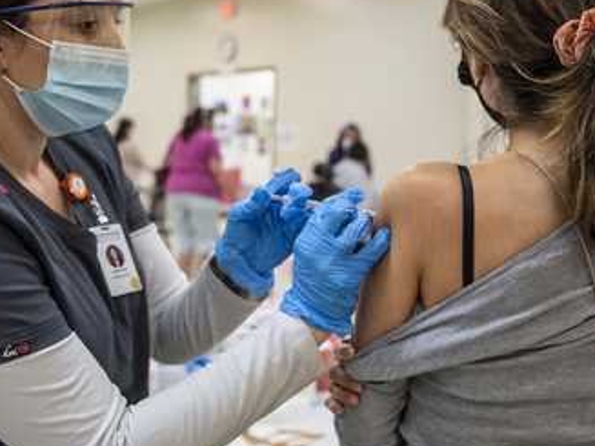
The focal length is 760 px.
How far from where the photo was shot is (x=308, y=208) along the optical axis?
3.61 ft

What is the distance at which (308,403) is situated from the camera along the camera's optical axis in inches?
80.7

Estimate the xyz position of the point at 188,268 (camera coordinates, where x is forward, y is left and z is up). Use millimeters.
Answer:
(5956, 862, -357)

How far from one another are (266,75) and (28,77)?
7182 mm

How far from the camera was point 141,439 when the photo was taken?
0.82 metres

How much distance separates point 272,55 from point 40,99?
7040 mm

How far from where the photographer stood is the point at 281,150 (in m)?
7.83

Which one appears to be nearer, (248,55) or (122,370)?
(122,370)

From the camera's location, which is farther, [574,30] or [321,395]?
[321,395]

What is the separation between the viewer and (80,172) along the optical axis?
3.75 feet

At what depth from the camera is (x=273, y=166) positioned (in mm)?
7946

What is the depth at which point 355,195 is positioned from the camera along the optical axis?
963 millimetres

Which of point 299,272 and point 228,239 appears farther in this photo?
point 228,239

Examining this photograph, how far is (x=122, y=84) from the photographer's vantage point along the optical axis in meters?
1.12

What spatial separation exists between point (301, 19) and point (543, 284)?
277 inches

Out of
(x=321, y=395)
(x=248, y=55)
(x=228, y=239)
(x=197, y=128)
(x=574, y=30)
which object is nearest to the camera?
(x=574, y=30)

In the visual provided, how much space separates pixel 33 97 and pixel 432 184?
20.9 inches

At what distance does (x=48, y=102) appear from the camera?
100cm

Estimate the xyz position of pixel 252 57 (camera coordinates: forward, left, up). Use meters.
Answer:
(8.07, 0.49, 1.78)

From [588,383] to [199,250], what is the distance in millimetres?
5159

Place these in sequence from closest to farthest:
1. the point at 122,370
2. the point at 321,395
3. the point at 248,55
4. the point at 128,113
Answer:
the point at 122,370
the point at 321,395
the point at 248,55
the point at 128,113

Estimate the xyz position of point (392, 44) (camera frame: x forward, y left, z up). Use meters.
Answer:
(6.71, -0.84, 1.58)

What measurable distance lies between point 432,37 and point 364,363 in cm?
586
